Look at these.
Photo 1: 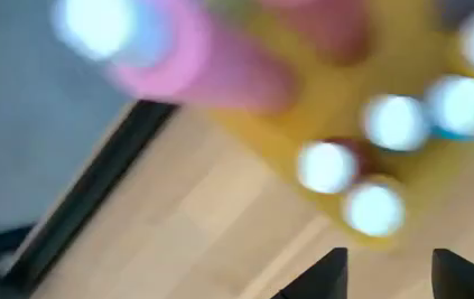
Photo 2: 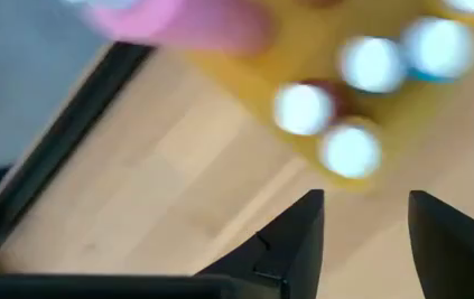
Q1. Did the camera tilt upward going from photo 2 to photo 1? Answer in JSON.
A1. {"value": "yes"}

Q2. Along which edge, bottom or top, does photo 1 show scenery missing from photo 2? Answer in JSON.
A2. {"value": "top"}

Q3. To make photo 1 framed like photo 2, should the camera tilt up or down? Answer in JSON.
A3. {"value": "down"}

